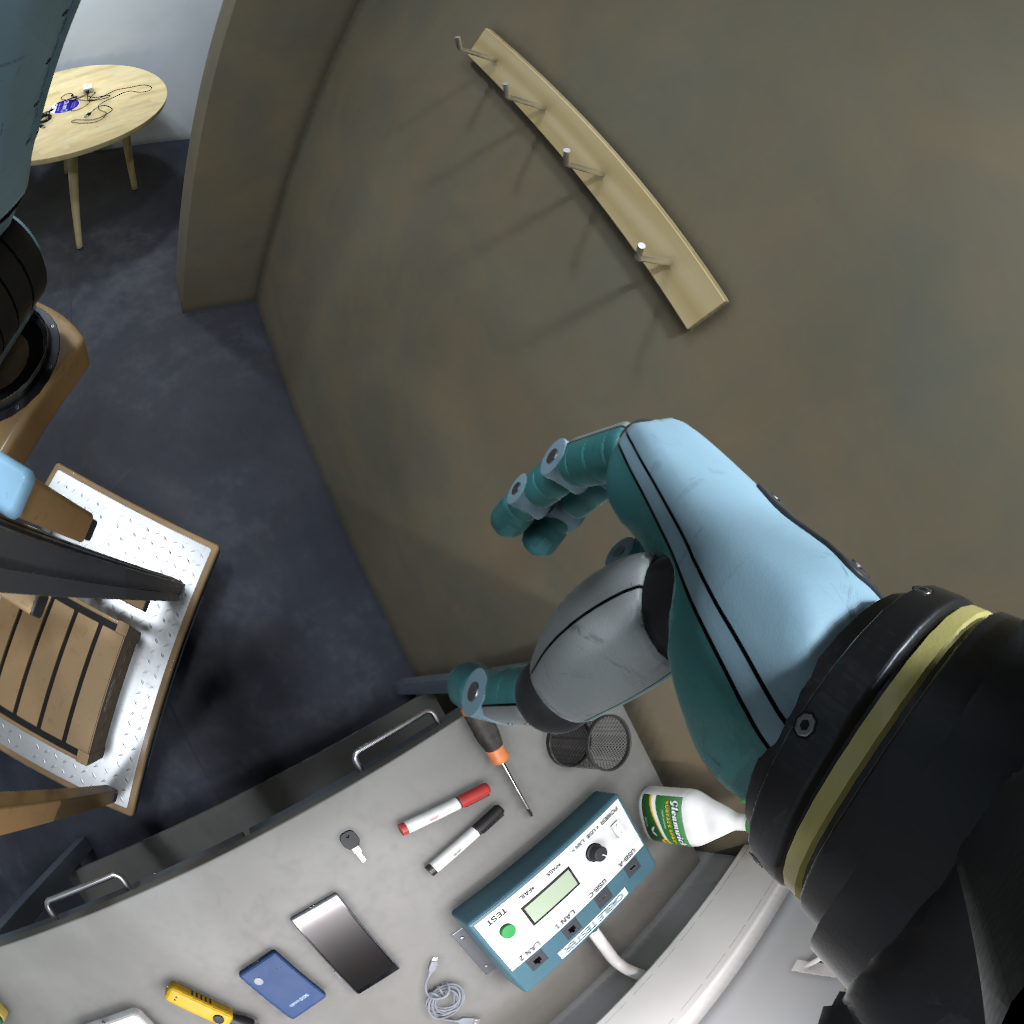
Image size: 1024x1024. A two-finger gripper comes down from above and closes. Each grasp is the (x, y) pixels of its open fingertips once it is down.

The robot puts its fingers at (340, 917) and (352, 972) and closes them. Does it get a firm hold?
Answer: No

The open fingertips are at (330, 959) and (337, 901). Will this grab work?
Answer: No

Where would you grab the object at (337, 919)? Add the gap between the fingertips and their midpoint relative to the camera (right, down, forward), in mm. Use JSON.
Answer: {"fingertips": [[318, 962], [374, 928]], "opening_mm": 90, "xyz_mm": [-204, 537, 422]}

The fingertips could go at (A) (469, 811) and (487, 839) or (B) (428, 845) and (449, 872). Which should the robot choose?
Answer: A

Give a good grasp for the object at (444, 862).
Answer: [[463, 817], [465, 856]]

